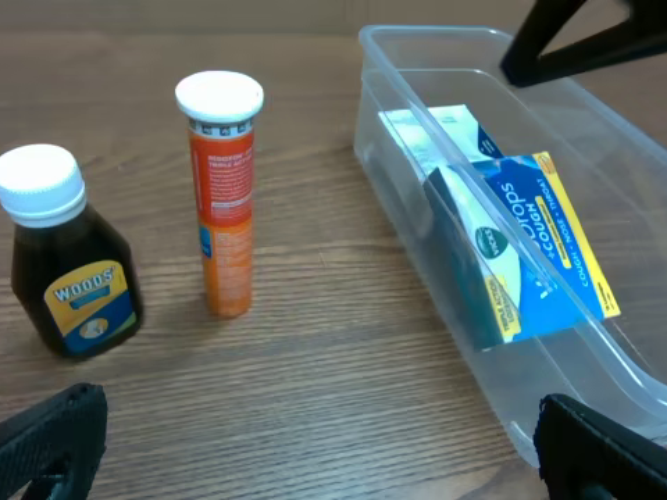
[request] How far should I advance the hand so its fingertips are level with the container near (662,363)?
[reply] 15 centimeters
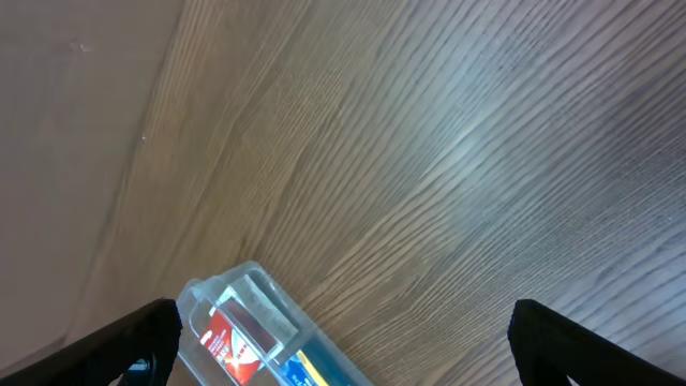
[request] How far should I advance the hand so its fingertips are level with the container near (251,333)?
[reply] 25 centimeters
